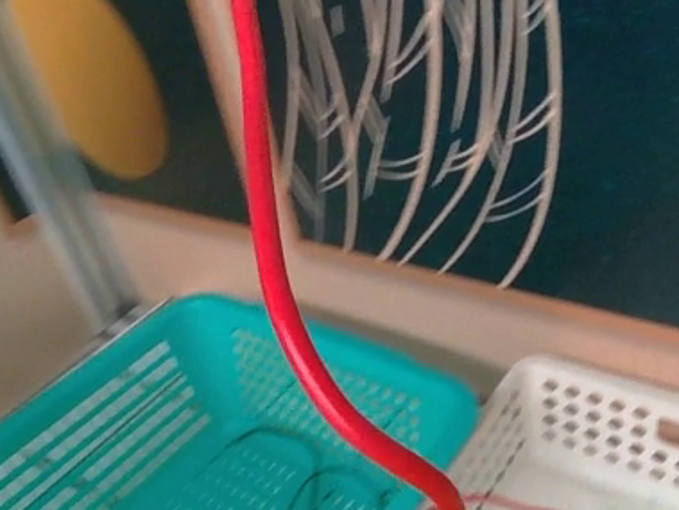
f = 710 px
- camera-to-spot at pixel [86, 249] distance: 742mm
- distance from camera to the spot at pixel [355, 455]: 487mm
- est. distance the spot at pixel [346, 20] to the spot at pixel [86, 249]: 425mm
- the spot at pixel [355, 455] to the spot at pixel [15, 127] dist: 428mm
- point-to-point distance the spot at pixel [543, 51]–the spot at pixel [633, 398]: 208mm
- nearer of the spot at pixel [15, 127] and the spot at pixel [531, 500]: The spot at pixel [531, 500]
- the spot at pixel [633, 398] distance from viewpoint: 403mm
